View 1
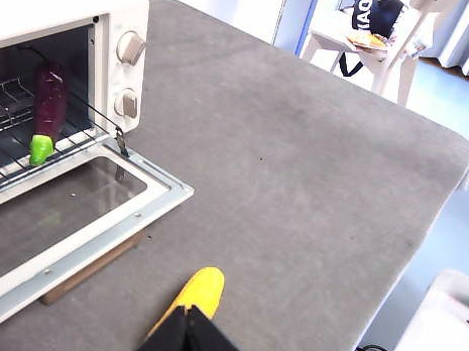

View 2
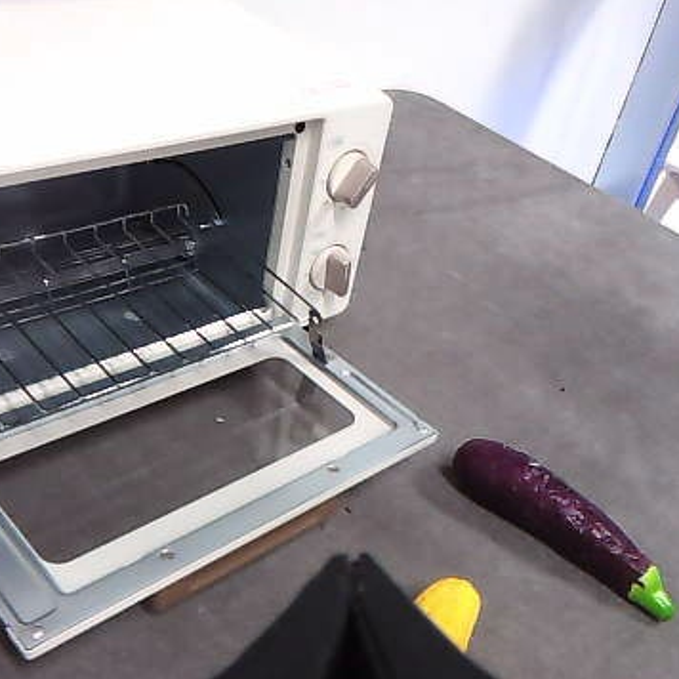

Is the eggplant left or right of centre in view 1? left
